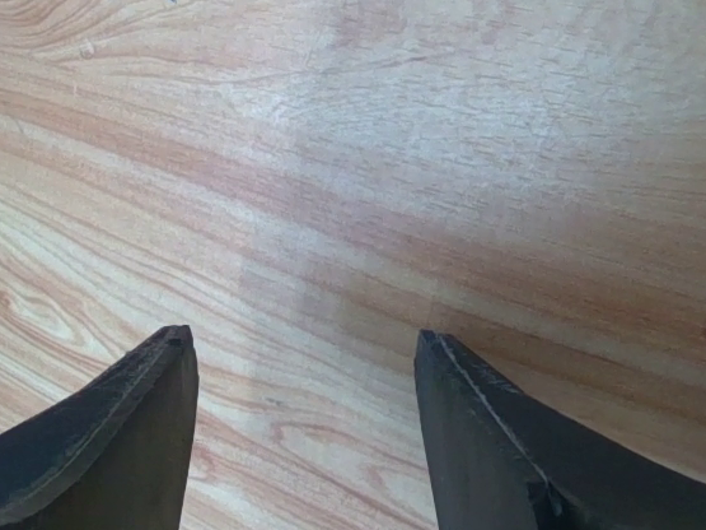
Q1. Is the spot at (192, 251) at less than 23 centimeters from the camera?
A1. Yes.

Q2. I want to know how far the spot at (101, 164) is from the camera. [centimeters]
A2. 18.8 centimeters.

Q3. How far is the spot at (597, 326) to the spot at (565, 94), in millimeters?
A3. 38 millimeters.

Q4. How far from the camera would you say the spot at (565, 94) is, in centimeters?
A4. 13.1 centimeters.

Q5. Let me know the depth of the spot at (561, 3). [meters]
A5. 0.128 meters.

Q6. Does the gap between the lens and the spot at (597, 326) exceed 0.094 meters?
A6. Yes.

